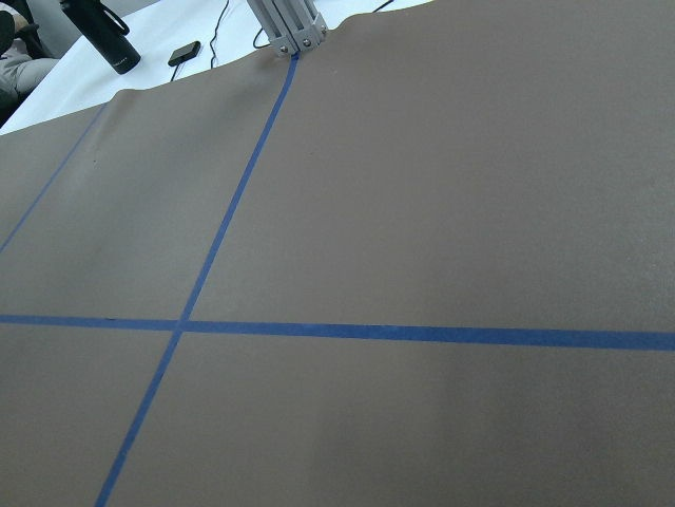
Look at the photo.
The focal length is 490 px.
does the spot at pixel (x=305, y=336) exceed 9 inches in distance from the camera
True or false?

True

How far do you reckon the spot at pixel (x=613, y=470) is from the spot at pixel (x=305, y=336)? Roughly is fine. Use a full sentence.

As the crow flies, the spot at pixel (x=613, y=470) to the spot at pixel (x=305, y=336) is 8 inches.

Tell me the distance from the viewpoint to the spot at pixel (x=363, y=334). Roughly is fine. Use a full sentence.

The z-distance from the camera to the spot at pixel (x=363, y=334) is 13 inches.

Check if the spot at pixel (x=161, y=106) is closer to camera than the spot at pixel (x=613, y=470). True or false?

False

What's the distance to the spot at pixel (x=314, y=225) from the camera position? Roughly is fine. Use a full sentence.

The camera sees the spot at pixel (x=314, y=225) at a depth of 16 inches.

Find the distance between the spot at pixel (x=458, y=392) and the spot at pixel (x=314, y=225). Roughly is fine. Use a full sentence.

A straight line from the spot at pixel (x=458, y=392) to the spot at pixel (x=314, y=225) would be 7 inches long.

